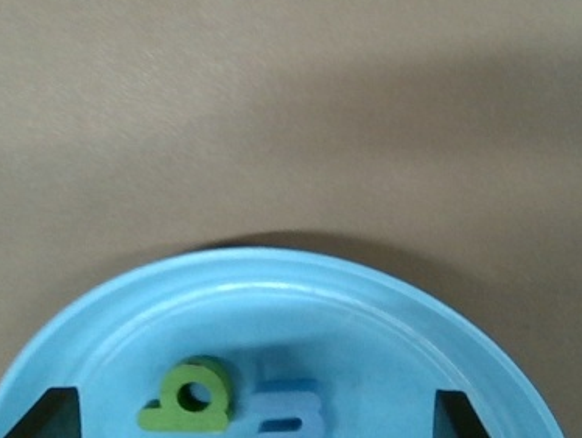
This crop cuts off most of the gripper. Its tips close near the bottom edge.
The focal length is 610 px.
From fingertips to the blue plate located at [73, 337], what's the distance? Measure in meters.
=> 0.073 meters, roughly.
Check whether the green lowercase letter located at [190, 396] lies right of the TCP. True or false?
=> False
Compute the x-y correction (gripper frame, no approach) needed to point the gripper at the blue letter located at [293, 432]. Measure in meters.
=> Move the gripper 0.010 meters right and 0.021 meters down.
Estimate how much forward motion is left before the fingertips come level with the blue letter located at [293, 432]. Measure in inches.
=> 1.5 inches ahead.
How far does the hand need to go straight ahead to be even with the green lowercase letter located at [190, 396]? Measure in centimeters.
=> I'd say 4.3 centimeters.
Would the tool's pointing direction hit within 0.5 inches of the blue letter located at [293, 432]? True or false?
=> False
